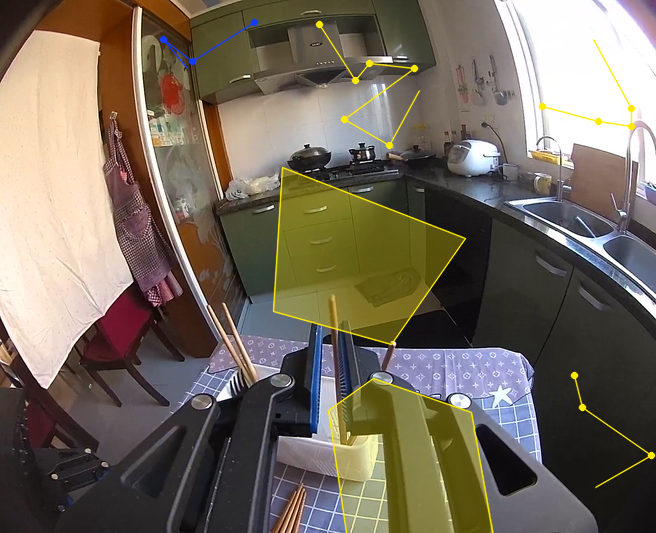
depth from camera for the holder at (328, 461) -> approx. 18 cm
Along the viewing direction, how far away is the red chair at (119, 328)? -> approx. 94 cm
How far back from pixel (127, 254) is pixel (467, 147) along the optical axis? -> approx. 17 cm
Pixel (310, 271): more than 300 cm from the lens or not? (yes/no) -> no
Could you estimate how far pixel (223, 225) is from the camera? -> approx. 160 cm
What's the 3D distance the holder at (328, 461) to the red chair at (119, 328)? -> approx. 131 cm
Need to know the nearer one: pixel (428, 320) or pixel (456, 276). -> pixel (456, 276)
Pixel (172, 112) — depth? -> approx. 103 cm
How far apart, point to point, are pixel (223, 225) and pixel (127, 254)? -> approx. 74 cm
